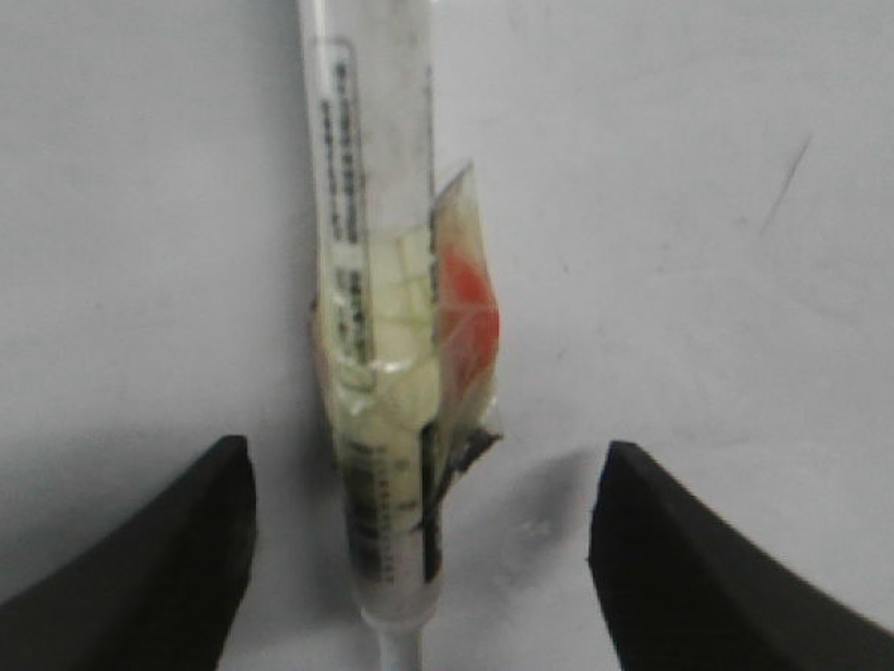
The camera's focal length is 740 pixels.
How far left or right of the fingertips is the marker seen at column 373, row 298?
Answer:
Measured left/right from the fingertips, the marker seen at column 373, row 298 sits 0.7 centimetres to the left.
